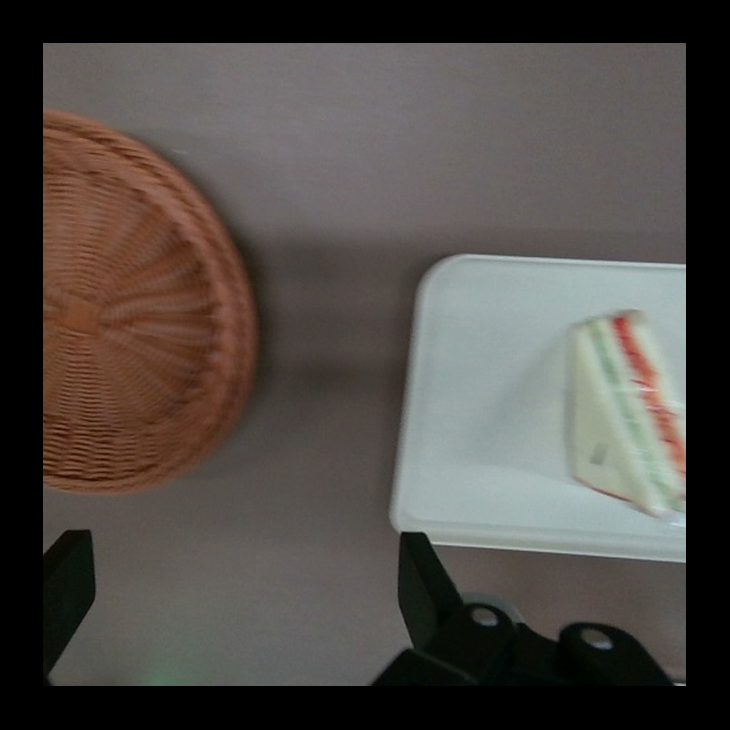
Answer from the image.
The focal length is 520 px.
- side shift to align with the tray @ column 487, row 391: 7.0 inches to the right
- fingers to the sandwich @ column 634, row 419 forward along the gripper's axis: 7.8 inches
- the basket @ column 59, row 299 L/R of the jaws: left
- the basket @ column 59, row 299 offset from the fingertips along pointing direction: 10.7 inches
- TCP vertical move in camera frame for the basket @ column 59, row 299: up
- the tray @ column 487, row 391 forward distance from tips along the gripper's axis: 10.6 inches
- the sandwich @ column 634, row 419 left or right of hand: right
